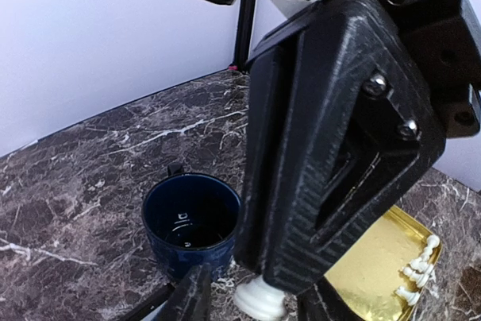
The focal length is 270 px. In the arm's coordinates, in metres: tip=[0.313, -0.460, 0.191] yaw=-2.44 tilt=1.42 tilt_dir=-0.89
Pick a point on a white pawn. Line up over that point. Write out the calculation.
White pawn: at (411, 297)
Spot straight below the gripper: (253, 275)
Gap right in the picture ≈ 0.198 m
Gap up in the picture ≈ 0.044 m (measured parallel to the ground, though from here the point appears below the landing spot)
Picture right, in the arm's axes = (cos(yaw), sin(yaw)) = (cos(-2.44), sin(-2.44)) = (-0.764, -0.645)
Picture up, in the arm's axes = (-sin(yaw), cos(yaw)) = (0.645, -0.764)
Move = gap right × picture right + gap up × picture up = 0.198 × (-0.764, -0.645) + 0.044 × (0.645, -0.764) = (-0.123, -0.161) m
New position = tip + move = (0.313, -0.460) + (-0.123, -0.161) = (0.190, -0.621) m
Distance to move = √((-0.123)² + (-0.161)²) = 0.203 m
Lined up already (within 0.02 m)? 0.203 ≥ 0.02, so no
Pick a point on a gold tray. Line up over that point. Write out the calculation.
Gold tray: at (366, 277)
Spot straight below the gripper: (253, 275)
Gap right in the picture ≈ 0.154 m
Gap up in the picture ≈ 0.083 m
Picture right, in the arm's axes = (cos(yaw), sin(yaw)) = (cos(-2.44), sin(-2.44)) = (-0.764, -0.645)
Picture up, in the arm's axes = (-sin(yaw), cos(yaw)) = (0.645, -0.764)
Move = gap right × picture right + gap up × picture up = 0.154 × (-0.764, -0.645) + 0.083 × (0.645, -0.764) = (-0.064, -0.163) m
New position = tip + move = (0.313, -0.460) + (-0.064, -0.163) = (0.249, -0.623) m
Distance to move = √((-0.064)² + (-0.163)²) = 0.175 m
Lined up already (within 0.02 m)? 0.175 ≥ 0.02, so no
